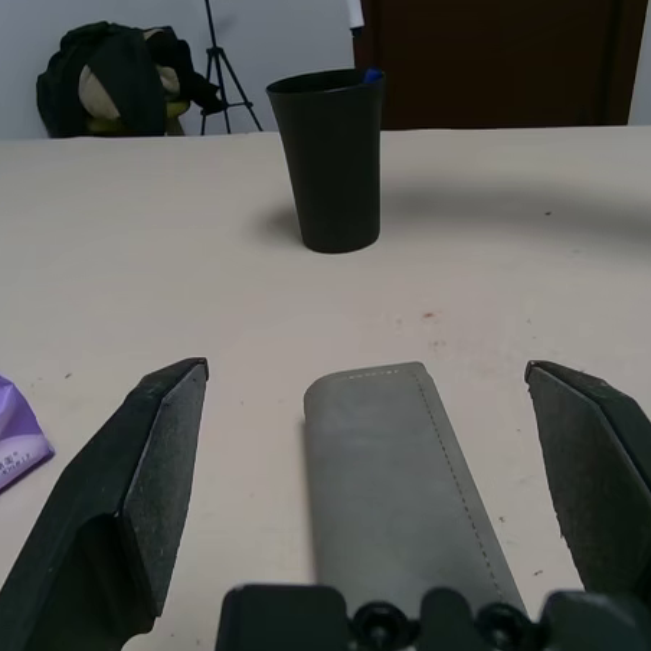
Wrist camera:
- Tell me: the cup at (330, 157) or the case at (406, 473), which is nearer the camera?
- the case
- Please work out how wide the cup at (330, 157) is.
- 2.5 inches
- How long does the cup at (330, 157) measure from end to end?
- 5.3 inches
